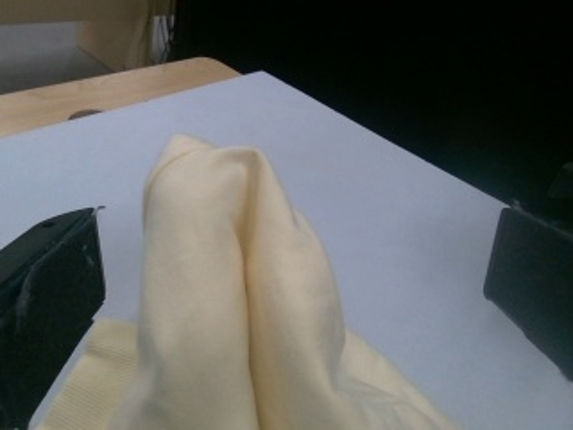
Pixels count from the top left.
Camera distance of point x=246, y=92? Answer in a sentence.
It's roughly 47.3 cm from the lens.
Kindly provide the distance between point x=11, y=208 and point x=129, y=223. Answer in a sentence.
I'd say 7.7 cm.
Say which is more distant from the camera: point x=337, y=400 or point x=11, y=208. Answer in a sentence.
Point x=11, y=208 is the farther one.
What's the depth to point x=482, y=343? Answer in a sentence.
It's roughly 27.9 cm from the lens.
hey which is further back, point x=124, y=319 or point x=129, y=223
Tell me briefly.
point x=129, y=223
What distance is point x=178, y=72 from the camera at? Answer in a sentence.
It's about 50.7 cm away.
